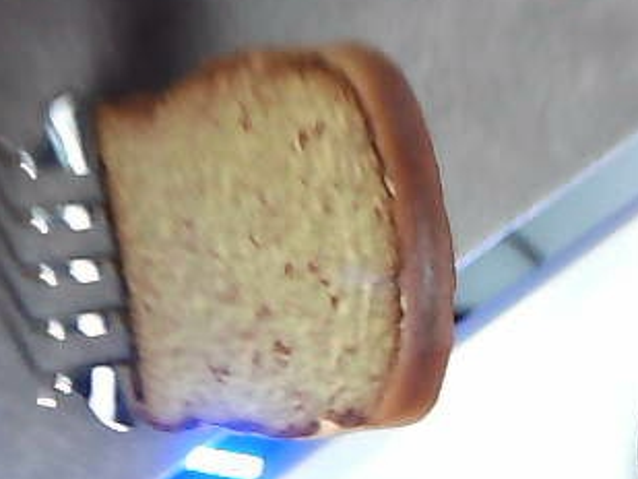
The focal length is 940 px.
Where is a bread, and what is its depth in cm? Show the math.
Position in the image: (273, 184)
Opposite edges: (251, 51), (312, 435)
Apparent span = √((312 - 251)² + (435 - 51)²) = 389 px
True span ≈ 10.6 cm
Depth = focal length × true span / apparent span = 940 × 10.6 / 389 = 25.6 cm
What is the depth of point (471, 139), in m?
0.396
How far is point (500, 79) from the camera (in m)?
0.401
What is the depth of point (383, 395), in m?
0.236
